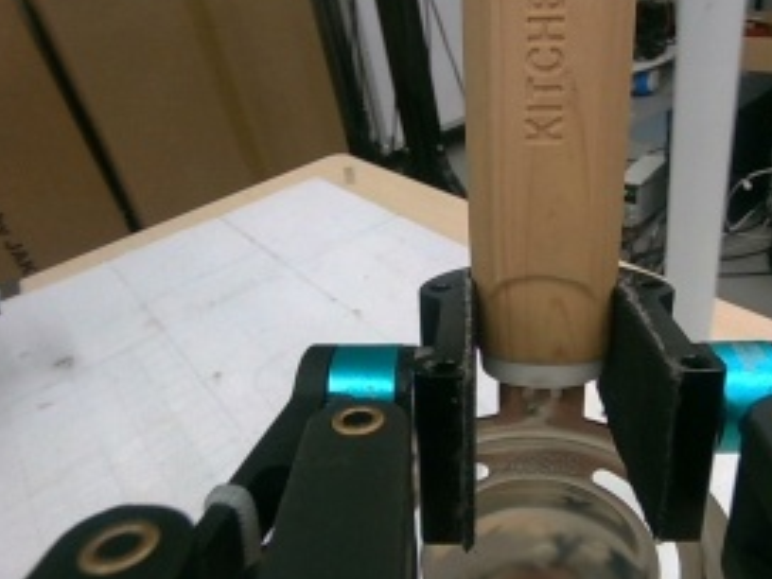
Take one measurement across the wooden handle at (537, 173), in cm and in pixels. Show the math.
Physical size ≈ 2.3 cm
Endpoints: (472, 173), (622, 173)
Size in pixels = 622 - 472 = 150 px
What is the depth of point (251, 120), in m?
2.087
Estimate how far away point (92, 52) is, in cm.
175.0
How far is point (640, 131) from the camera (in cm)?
269.7
